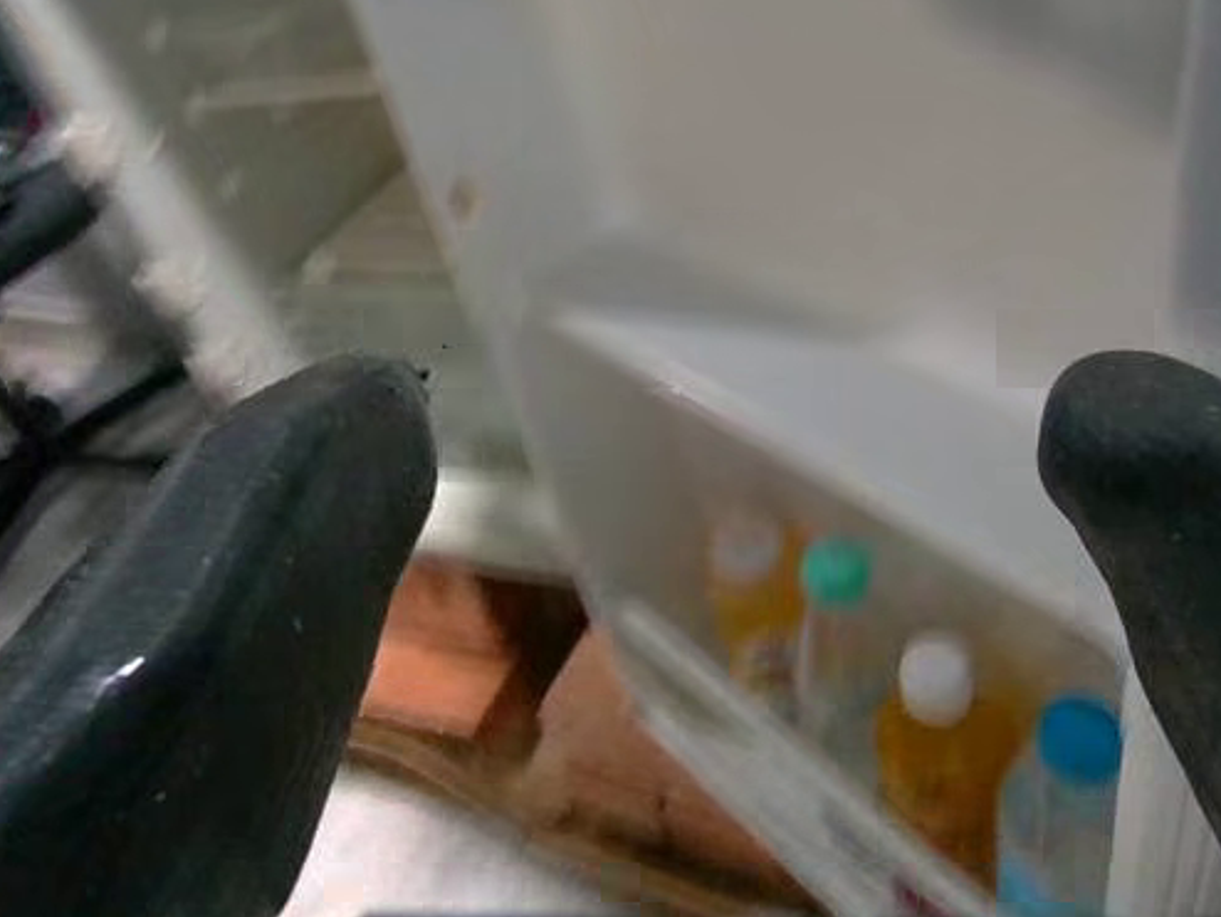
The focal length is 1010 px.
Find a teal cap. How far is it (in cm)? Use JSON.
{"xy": [836, 569], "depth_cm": 44.3}
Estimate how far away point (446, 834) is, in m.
0.93
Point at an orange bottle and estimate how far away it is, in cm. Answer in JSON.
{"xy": [945, 737], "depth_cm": 41.6}
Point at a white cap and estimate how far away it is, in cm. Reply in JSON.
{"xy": [935, 668], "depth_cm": 41.2}
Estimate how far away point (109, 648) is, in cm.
5.8
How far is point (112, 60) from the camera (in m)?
0.72
